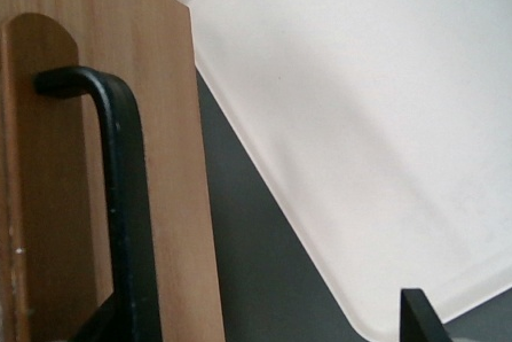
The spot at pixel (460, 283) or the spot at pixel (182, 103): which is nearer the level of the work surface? The spot at pixel (460, 283)
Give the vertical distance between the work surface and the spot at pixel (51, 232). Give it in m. About 0.269 metres
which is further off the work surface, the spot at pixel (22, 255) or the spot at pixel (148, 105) The spot at pixel (22, 255)
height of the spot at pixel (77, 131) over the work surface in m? About 0.254 metres
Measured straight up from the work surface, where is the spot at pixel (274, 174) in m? About 0.000 metres
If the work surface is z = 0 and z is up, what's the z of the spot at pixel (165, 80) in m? About 0.189 metres
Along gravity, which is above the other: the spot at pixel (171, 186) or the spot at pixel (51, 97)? The spot at pixel (51, 97)
